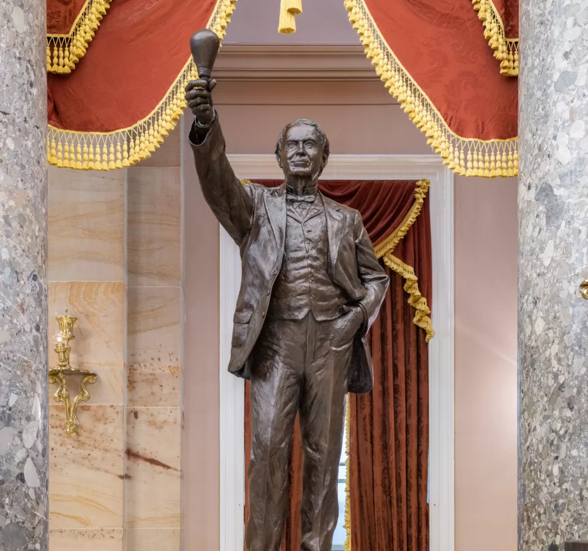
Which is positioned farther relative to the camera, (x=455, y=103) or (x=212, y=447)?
(x=212, y=447)

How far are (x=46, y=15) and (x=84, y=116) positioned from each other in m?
0.58

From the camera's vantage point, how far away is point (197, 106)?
733 cm

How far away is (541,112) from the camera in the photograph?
769 centimetres

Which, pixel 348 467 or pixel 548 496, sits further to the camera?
pixel 348 467

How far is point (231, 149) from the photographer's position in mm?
13750

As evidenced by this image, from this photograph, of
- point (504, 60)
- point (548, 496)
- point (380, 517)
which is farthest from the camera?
point (380, 517)

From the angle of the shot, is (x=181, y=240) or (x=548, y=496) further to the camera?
(x=181, y=240)

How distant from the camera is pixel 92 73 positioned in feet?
30.0

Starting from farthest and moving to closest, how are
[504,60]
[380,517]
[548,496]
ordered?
[380,517] → [504,60] → [548,496]

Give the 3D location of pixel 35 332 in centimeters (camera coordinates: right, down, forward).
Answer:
(-96, 21, 732)

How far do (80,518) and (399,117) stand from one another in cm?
378

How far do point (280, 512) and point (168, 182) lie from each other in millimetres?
5633

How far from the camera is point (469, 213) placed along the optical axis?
13.9 meters

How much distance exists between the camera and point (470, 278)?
13.8 metres

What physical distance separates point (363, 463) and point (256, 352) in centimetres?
516

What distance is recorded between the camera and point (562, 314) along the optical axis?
290 inches

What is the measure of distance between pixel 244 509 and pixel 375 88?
3104 millimetres

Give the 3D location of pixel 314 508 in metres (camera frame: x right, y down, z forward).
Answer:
(0.08, 0.96, 8.09)

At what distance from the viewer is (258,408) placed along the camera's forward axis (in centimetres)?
810

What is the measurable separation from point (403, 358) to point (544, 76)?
5871 millimetres

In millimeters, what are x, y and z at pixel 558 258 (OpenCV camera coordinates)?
(1000, -64, 7441)

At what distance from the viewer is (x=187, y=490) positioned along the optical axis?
13422 mm
